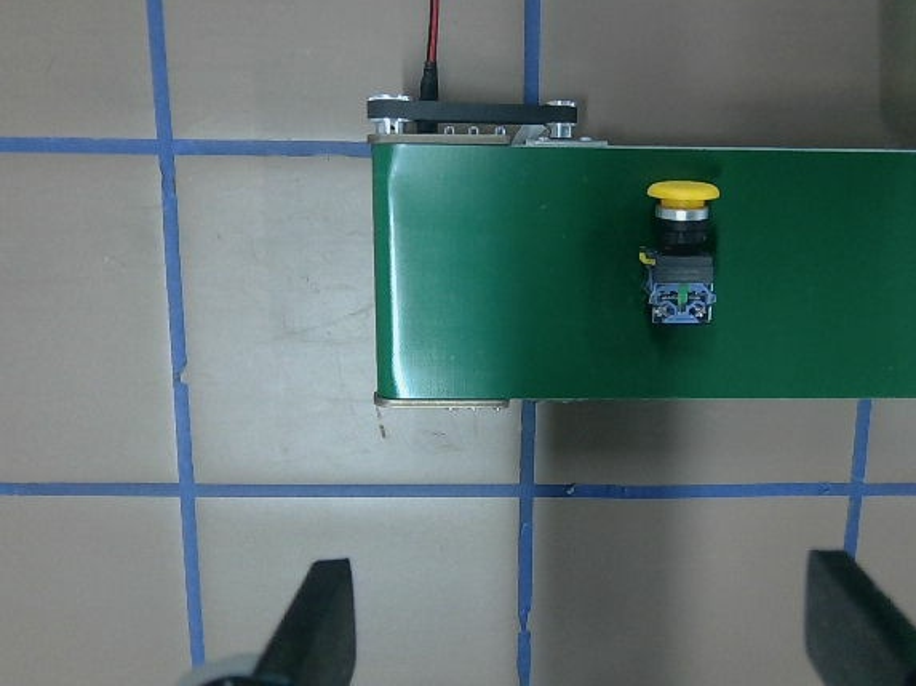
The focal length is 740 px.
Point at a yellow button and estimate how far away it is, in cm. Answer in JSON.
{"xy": [680, 194], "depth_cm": 41.9}
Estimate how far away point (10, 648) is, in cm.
54.0
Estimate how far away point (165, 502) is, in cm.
52.4
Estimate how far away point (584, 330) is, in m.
0.437
